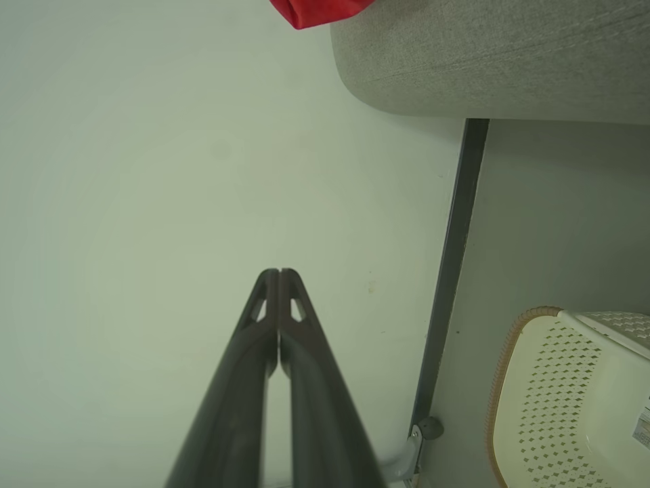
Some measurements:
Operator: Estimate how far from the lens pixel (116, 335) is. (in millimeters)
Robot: Looks like 624 mm.
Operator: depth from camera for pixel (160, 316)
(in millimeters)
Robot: Close to 638 mm.
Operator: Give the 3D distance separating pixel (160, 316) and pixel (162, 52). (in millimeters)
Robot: Roughly 467 mm.
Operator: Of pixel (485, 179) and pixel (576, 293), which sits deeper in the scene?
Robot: Pixel (485, 179) is further.
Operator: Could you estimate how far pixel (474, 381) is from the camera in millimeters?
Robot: About 733 mm.
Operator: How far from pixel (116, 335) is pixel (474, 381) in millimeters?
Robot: Best guess: 770 mm.
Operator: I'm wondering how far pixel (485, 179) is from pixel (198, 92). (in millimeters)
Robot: That's roughly 547 mm.
